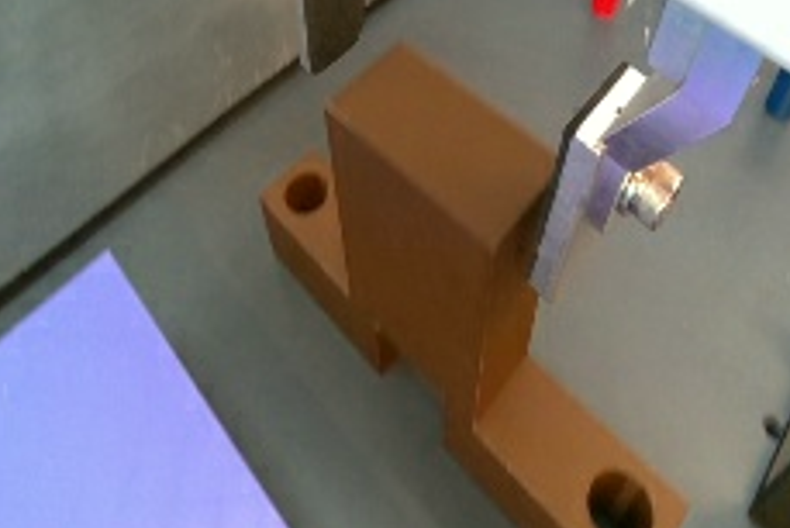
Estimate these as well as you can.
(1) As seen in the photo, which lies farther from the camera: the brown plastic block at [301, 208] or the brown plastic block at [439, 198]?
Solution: the brown plastic block at [301, 208]
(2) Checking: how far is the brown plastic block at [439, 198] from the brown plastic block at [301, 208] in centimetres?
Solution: approx. 12.7 centimeters
